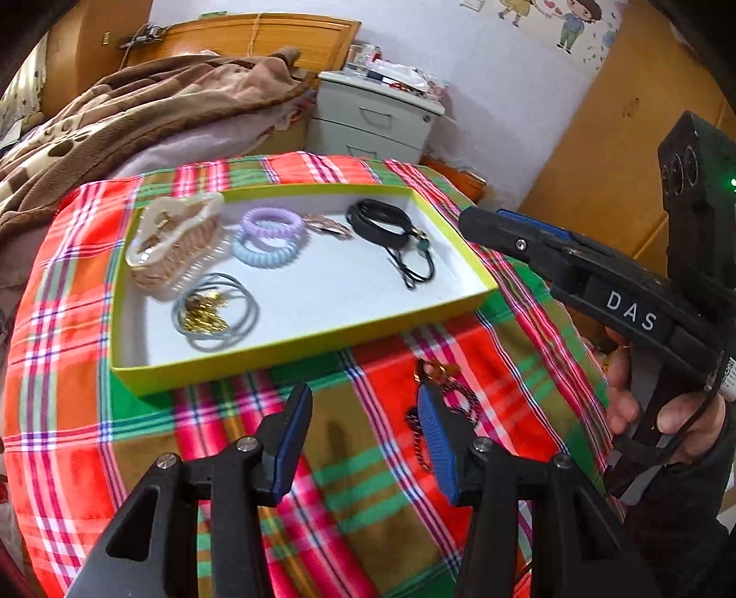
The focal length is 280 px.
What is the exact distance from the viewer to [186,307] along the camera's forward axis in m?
0.153

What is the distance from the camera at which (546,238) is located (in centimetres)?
9.5

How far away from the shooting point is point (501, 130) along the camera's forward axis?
3.246 feet

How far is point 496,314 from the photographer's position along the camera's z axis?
0.827 feet

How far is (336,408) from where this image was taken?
158mm

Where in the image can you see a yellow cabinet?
(620,152)

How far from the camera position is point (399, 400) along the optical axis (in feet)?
0.564

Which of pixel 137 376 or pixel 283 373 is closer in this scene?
pixel 137 376

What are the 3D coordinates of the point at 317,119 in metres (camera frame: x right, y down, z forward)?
(-0.151, -0.637, 0.745)

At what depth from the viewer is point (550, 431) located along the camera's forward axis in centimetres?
18.9

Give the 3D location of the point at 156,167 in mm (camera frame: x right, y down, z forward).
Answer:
(-356, -256, 338)

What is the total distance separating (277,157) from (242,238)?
0.172 meters

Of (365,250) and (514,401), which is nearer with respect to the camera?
(514,401)

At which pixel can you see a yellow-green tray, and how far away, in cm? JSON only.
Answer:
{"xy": [294, 349], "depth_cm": 15.0}

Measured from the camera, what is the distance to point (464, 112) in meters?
0.973

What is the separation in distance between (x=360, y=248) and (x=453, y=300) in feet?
0.323

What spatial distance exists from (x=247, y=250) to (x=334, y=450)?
0.152 m

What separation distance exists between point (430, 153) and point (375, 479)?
4.013 feet

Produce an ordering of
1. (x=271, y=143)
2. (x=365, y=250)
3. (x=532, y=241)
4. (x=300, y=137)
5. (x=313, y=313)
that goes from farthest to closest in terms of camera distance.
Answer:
1. (x=300, y=137)
2. (x=271, y=143)
3. (x=365, y=250)
4. (x=313, y=313)
5. (x=532, y=241)
